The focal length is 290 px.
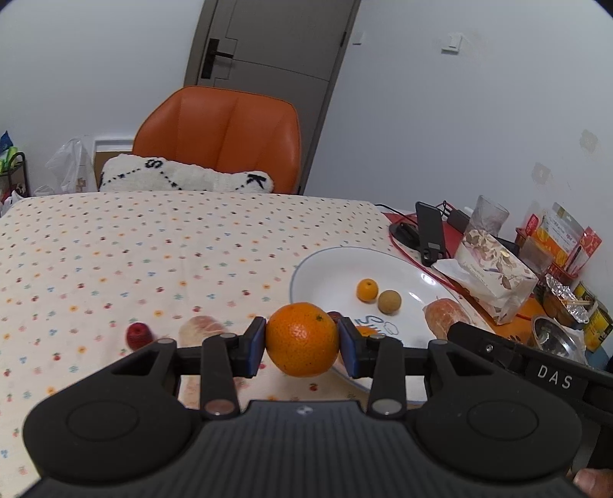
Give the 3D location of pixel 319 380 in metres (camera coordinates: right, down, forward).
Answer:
(0.013, 0.103, 0.221)

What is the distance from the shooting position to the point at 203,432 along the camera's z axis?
4.9cm

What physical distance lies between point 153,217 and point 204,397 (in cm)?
35.6

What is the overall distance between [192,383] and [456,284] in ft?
1.325

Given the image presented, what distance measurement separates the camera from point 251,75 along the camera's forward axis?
1348 mm

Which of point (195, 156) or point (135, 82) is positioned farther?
point (135, 82)

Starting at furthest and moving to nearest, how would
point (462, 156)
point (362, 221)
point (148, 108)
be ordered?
point (148, 108), point (462, 156), point (362, 221)

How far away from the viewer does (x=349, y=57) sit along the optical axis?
1.396 metres

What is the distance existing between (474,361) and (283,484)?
0.072 meters

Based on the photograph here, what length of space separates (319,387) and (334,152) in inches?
61.39

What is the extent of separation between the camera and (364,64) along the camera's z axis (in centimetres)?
127.7

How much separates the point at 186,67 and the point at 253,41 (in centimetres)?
39.4

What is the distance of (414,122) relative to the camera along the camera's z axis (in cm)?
104.6

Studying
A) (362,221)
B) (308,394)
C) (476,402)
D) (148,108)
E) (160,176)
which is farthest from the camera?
(148,108)

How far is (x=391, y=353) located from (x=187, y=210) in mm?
378

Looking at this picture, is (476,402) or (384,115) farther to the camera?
(384,115)

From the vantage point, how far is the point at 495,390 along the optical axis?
5.6 cm

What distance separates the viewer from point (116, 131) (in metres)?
1.225

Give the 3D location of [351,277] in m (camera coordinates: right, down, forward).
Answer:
(0.055, 0.025, 0.324)

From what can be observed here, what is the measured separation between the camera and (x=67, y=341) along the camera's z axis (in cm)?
16.9

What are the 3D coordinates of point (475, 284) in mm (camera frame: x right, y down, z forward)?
(256, 43, 371)

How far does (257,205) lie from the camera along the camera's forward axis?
1.509ft

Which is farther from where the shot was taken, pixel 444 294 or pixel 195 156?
pixel 195 156
